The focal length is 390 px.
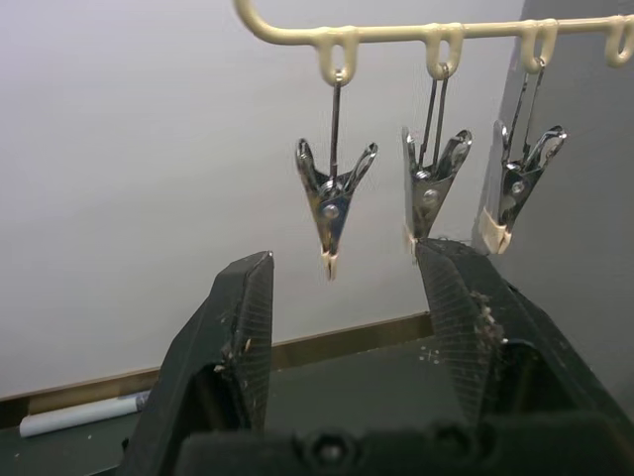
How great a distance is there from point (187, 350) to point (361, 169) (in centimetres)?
13.1

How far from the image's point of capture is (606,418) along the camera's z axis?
52mm

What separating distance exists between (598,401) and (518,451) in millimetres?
19

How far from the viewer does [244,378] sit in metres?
0.07

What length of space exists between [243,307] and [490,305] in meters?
0.05

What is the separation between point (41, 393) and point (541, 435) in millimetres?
1181

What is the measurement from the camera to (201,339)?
0.226 feet

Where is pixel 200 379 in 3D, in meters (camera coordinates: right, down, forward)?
(-0.020, 0.024, 0.063)

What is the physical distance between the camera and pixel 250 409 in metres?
0.07

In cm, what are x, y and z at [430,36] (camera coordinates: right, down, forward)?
(4.9, -8.8, 17.1)

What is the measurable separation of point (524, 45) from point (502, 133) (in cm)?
4.1

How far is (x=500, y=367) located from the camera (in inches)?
2.53

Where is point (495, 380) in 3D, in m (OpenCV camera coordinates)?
(0.030, 0.025, 0.065)

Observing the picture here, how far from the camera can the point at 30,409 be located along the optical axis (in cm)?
93.1

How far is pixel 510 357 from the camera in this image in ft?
0.21

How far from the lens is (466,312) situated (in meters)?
0.07

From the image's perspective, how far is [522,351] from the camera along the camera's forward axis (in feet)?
0.21
